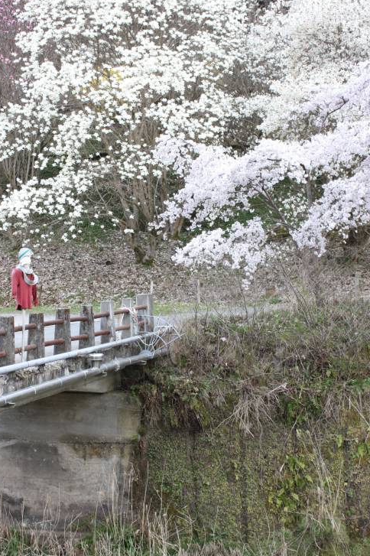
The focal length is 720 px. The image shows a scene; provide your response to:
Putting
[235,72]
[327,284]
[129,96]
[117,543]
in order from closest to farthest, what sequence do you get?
[117,543], [327,284], [129,96], [235,72]

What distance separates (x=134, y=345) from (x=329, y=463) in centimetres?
364

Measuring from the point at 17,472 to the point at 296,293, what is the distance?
18.5 feet

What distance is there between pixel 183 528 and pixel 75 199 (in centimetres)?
1303

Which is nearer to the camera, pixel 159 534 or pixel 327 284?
pixel 159 534

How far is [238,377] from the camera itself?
467 inches

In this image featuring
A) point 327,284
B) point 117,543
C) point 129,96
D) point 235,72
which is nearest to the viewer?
point 117,543

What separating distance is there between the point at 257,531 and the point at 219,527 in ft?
1.94

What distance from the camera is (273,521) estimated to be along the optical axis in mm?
11083

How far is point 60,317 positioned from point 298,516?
4.92m

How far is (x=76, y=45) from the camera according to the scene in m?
19.2

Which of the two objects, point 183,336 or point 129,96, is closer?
point 183,336

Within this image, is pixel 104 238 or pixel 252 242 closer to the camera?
pixel 252 242

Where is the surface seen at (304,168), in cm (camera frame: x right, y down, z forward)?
(257, -234, 1566)

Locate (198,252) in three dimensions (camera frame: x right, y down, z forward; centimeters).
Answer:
(26, -49, 1417)

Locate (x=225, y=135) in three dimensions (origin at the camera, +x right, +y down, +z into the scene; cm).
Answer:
(121, -419, 2153)

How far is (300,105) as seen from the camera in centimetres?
1690

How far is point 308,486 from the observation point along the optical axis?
11229 millimetres

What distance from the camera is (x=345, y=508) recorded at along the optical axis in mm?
11059

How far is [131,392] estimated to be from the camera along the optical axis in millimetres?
11827

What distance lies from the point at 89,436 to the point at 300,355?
12.3ft

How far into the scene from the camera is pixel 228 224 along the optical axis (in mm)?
23380

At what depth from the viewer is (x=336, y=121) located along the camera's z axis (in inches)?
660
